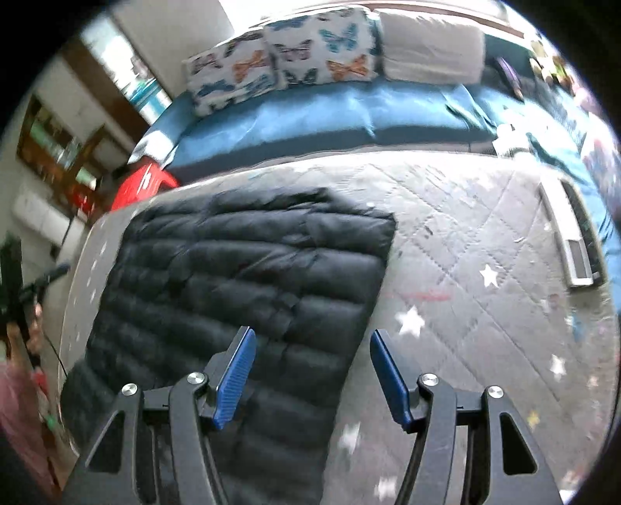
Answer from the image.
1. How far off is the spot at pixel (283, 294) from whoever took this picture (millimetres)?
179 millimetres
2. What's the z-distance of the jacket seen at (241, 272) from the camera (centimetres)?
19.6 centimetres
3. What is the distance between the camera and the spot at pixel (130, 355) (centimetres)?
20.3 centimetres
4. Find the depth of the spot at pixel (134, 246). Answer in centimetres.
27.3 centimetres
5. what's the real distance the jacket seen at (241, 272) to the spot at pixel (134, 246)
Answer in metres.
0.215 metres
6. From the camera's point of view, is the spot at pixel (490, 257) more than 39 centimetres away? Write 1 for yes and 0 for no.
0
